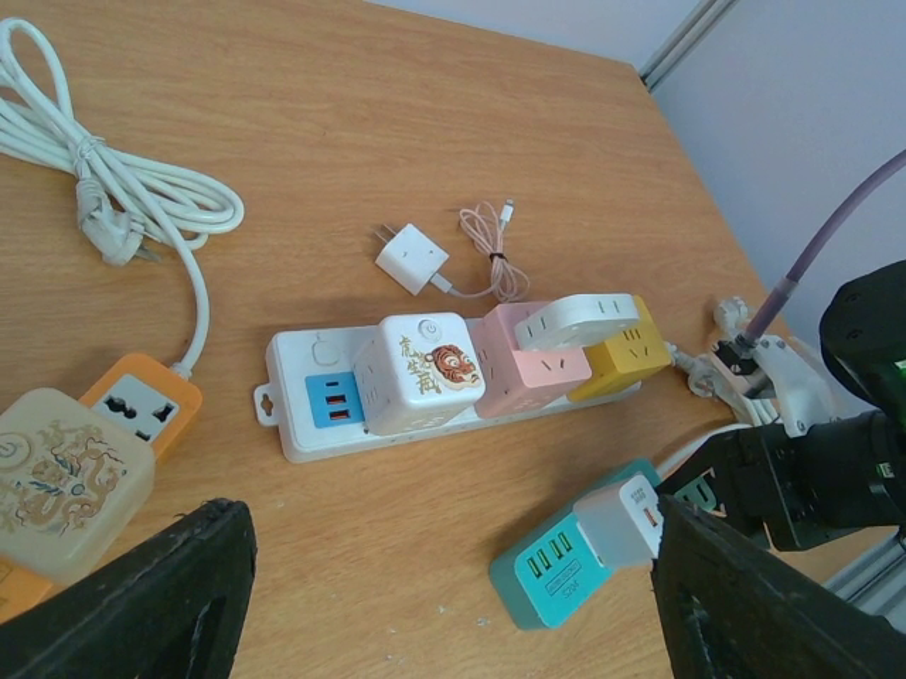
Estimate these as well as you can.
**If the white wall adapter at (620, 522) slid into the white power strip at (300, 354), which way would the white power strip get knocked from the camera's view, right or left?
Options: right | left**
left

**Which way should the white power strip slide to reach the nearer side edge of the photo, right or left?
Options: right | left**
left

**Would shoving the white wall adapter leftward bring it closer to the middle of the picture?
Options: yes | no**
yes

